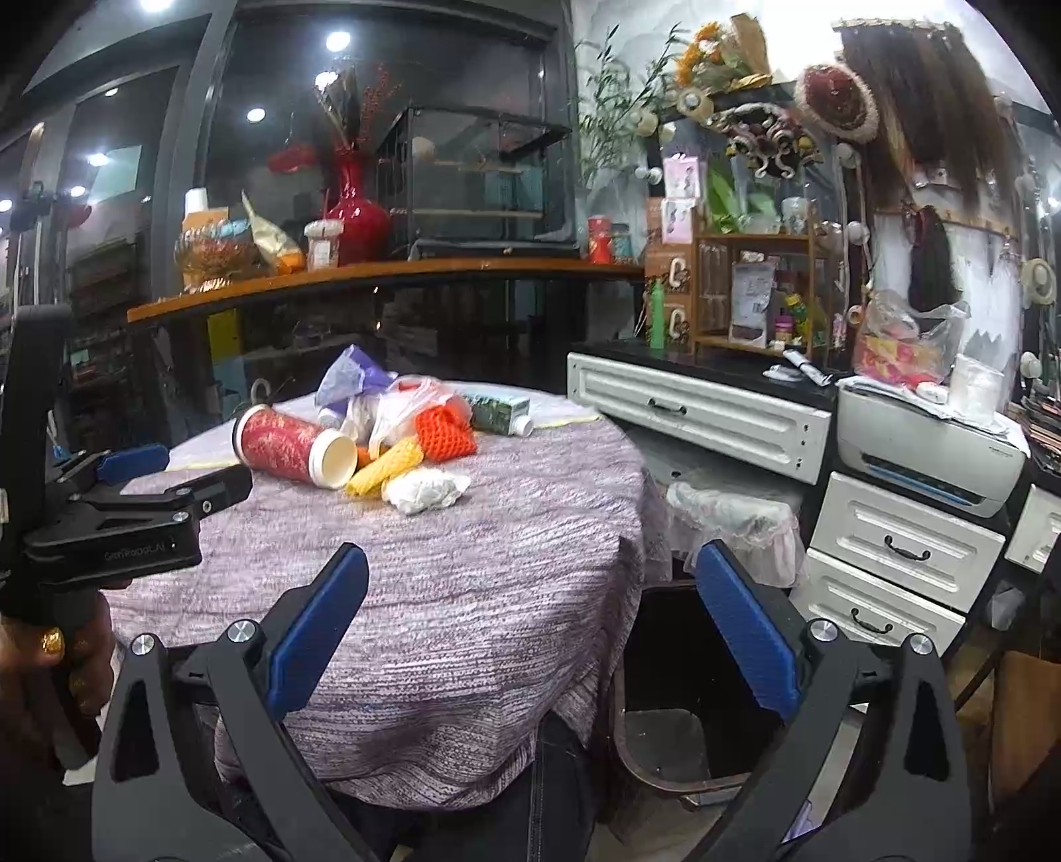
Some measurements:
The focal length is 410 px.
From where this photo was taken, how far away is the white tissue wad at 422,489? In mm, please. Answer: Approximately 373 mm.
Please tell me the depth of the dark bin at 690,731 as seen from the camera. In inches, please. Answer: Its depth is about 19.9 in.
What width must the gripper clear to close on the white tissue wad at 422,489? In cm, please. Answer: I'd estimate 4.0 cm.
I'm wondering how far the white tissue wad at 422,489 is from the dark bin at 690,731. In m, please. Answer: About 0.596 m apart.
